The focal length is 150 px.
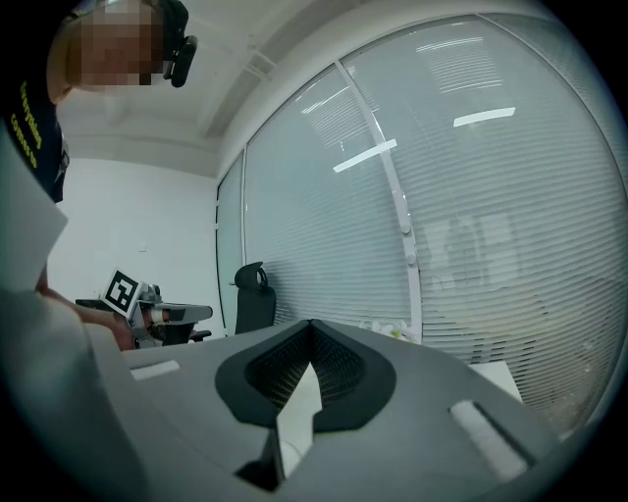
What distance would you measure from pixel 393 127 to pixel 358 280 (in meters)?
0.602

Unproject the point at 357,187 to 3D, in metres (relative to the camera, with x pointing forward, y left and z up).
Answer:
(0.538, -0.170, 0.236)

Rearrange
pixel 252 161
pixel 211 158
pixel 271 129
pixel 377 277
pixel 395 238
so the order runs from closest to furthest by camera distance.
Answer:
pixel 395 238
pixel 377 277
pixel 271 129
pixel 252 161
pixel 211 158

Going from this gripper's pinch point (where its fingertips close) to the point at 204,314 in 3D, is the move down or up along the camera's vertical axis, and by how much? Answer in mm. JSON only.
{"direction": "down", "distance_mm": 66}

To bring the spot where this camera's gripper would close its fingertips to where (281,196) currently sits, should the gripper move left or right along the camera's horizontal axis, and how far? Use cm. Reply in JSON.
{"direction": "left", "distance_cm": 18.6}

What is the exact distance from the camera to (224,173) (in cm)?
162.6

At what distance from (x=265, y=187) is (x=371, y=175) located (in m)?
0.731

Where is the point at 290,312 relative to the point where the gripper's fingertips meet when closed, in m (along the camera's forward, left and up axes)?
(0.679, 0.120, -0.304)

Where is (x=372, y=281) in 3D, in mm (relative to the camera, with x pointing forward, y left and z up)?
(502, -209, -119)

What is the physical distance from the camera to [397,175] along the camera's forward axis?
17.12 inches

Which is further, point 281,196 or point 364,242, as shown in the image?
point 281,196

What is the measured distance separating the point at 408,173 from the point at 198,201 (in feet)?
7.563

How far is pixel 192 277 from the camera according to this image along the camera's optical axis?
60.17 inches

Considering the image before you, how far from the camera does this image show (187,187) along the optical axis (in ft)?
5.212

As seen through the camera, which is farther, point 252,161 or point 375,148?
point 252,161

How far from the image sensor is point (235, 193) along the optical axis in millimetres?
1328

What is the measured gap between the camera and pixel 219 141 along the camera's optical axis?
207.9 cm

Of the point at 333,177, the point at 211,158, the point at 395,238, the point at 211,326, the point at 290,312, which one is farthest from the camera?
the point at 211,158

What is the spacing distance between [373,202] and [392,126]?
0.315 meters

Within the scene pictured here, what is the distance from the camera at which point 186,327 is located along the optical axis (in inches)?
7.73

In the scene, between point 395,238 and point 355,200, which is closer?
point 395,238

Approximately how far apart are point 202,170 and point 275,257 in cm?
232.7

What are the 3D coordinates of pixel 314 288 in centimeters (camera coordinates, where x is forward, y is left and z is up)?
(67.6, -0.4, -18.8)

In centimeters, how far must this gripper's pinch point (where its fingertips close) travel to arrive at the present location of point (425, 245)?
44.9

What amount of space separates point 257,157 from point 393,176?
1.096m

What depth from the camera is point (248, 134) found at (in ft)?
4.045

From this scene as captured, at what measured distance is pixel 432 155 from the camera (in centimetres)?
35.5
